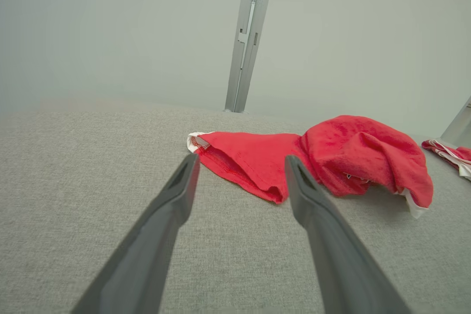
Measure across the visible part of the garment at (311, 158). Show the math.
Actual size ≈ 29.1 cm
Endpoints: (187, 146), (426, 170)
Size in the image = √((426 − 187)² + (170 − 146)²) = 240 px
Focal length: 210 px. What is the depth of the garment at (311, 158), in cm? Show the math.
Depth = focal length × actual size ÷ size in the image = 210 × 29.1 ÷ 240 = 25.5 cm
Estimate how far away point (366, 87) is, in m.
0.777
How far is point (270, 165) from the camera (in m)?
0.282
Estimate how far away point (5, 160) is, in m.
0.238
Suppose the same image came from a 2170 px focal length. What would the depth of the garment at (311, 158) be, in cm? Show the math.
Depth = focal length × actual size ÷ size in the image = 2170 × 29.1 ÷ 240 = 263.1 cm
